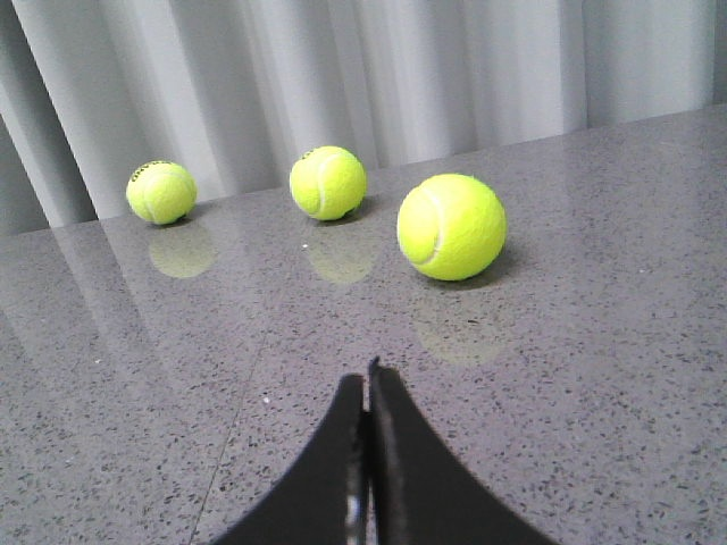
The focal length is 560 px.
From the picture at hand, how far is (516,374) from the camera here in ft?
0.842

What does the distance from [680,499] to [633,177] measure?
0.328 metres

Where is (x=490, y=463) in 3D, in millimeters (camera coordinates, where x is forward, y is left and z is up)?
(213, -49, -77)

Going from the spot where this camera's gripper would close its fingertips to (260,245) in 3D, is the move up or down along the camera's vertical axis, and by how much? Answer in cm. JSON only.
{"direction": "up", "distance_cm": 4.4}

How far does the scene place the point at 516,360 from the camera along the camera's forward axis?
0.873ft

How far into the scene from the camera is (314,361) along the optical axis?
0.300m

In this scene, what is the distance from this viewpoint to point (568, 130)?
2.050 feet

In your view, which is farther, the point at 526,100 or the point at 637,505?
the point at 526,100

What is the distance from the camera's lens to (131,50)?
0.622 meters

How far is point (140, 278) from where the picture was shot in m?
0.466

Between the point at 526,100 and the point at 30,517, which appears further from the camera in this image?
the point at 526,100

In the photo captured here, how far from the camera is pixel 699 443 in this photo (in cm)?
20.3

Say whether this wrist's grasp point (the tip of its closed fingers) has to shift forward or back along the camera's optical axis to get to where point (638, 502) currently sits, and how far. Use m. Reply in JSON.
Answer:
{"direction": "forward", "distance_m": 0.070}

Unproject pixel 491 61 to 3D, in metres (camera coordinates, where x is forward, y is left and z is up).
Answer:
(0.622, -0.145, 0.218)

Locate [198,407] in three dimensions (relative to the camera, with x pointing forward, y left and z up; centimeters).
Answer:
(28.3, 8.1, -7.4)

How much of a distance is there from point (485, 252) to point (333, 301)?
10.1 centimetres

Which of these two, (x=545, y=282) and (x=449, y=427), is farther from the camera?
(x=545, y=282)

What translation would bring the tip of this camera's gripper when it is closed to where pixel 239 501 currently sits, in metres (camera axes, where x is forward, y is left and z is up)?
(0.104, 0.050, -0.063)

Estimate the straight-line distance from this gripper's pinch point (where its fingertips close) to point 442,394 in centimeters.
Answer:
14.5

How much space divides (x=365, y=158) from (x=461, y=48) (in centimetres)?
16.0

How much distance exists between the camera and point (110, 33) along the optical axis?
62.2 cm

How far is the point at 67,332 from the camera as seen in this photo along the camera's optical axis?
15.63 inches

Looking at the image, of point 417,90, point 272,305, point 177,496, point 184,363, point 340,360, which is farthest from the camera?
point 417,90

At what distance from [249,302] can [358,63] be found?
34.9 centimetres

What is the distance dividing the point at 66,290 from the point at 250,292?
0.187 meters

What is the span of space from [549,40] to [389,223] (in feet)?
0.947

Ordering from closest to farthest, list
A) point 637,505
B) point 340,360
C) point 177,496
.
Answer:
point 637,505 → point 177,496 → point 340,360
